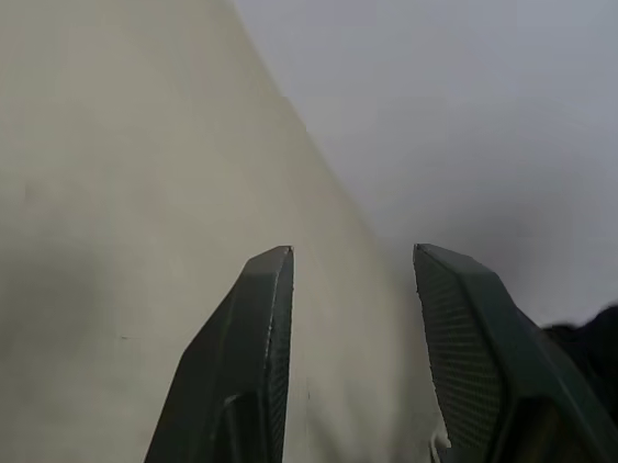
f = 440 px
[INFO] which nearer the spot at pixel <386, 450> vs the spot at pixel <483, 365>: spot at pixel <483, 365>
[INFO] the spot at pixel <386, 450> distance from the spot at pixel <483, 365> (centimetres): 33.8
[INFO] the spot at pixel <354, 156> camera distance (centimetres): 77.1
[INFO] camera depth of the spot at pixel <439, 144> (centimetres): 77.4
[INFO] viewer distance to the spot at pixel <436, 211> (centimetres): 83.4
